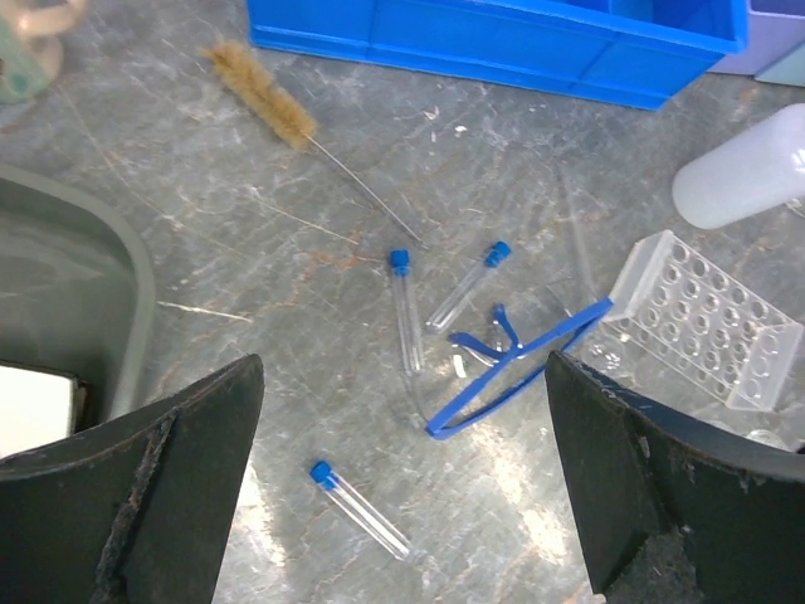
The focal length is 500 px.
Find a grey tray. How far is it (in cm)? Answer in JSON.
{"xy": [77, 273], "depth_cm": 30.7}
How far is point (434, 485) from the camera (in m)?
0.332
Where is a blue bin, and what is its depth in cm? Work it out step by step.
Pixel: (633, 53)
Edge pixels: (316, 54), (726, 54)
Size in pixels = 726 - 316 = 410 px
Real size: about 29.1 cm
Distance = focal length * real size / size in pixels = 500 * 29.1 / 410 = 35.5 cm
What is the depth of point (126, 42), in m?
0.337
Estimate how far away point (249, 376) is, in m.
0.136
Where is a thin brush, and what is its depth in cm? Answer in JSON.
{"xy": [244, 76], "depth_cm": 33.1}
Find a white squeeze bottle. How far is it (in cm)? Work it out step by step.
Pixel: (752, 173)
Edge pixels: (732, 139), (764, 209)
Size in pixels = sqrt((764 - 732)^2 + (209 - 139)^2) = 77 px
Real size: about 5.5 cm
Distance = focal length * real size / size in pixels = 500 * 5.5 / 77 = 35.7 cm
